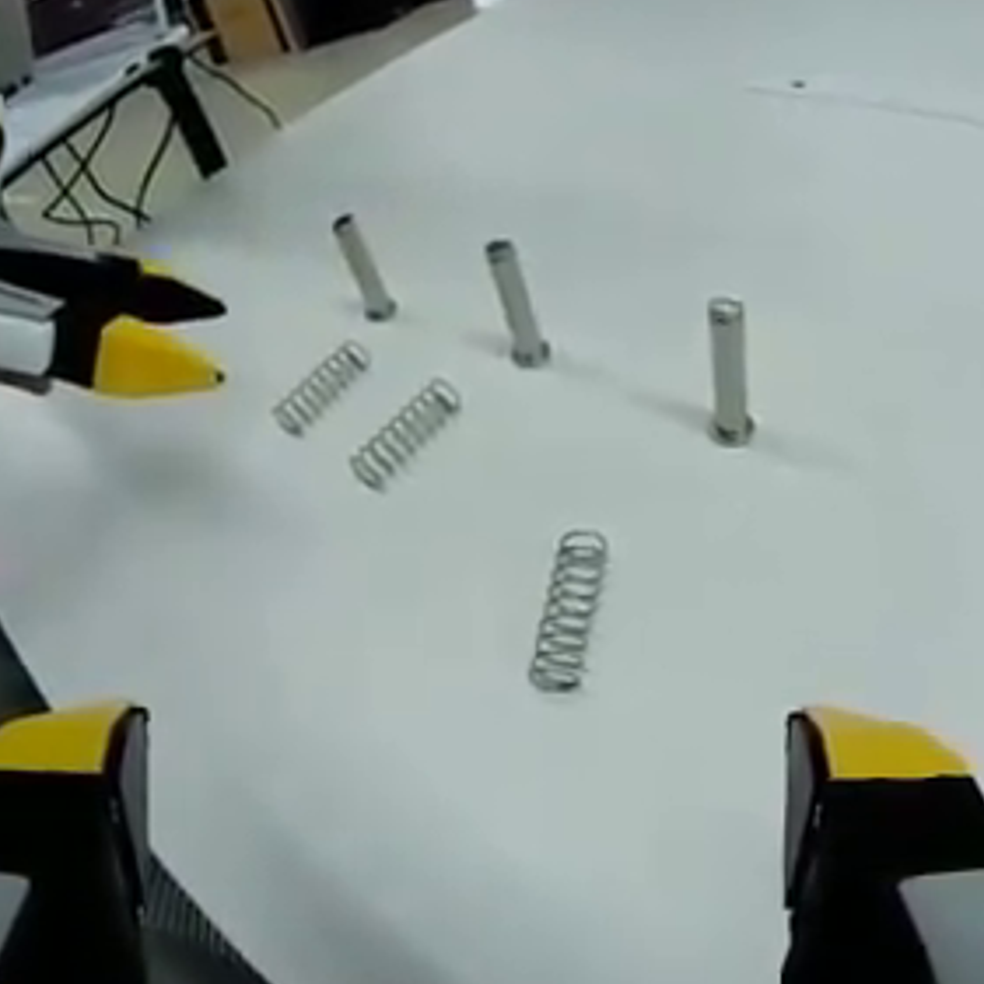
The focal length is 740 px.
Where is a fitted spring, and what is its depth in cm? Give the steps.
Location: (435, 404)
Edge pixels: (360, 479), (454, 385)
Size in pixels = sqrt((454 - 360)^2 + (479 - 385)^2) = 133 px
Physical size: about 5.8 cm
Depth = focal length * physical size / size in pixels = 740 * 5.8 / 133 = 32.3 cm
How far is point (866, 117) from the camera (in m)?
0.416
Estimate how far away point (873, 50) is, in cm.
50.2
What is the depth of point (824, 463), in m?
0.239
